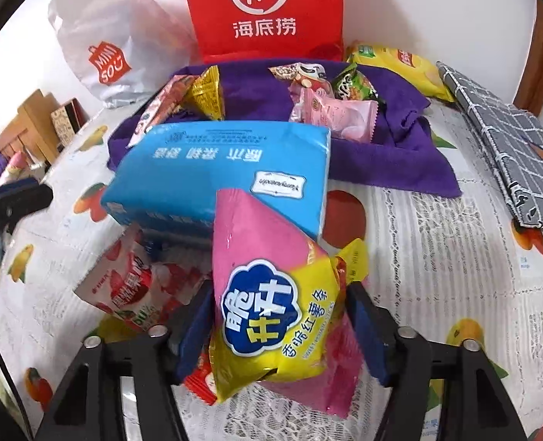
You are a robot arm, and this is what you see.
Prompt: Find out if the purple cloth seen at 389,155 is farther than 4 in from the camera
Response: Yes.

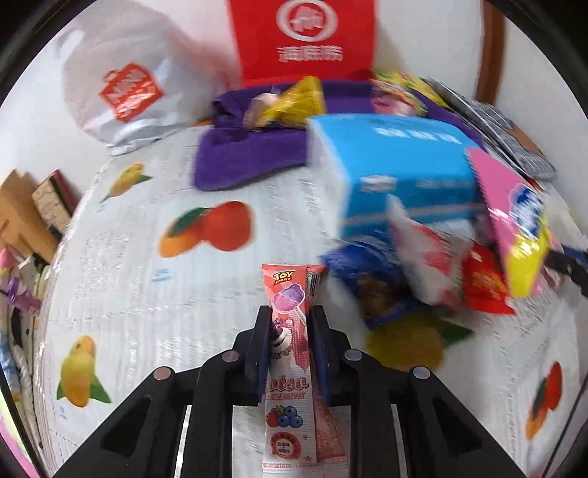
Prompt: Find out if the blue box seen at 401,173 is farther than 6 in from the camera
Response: No.

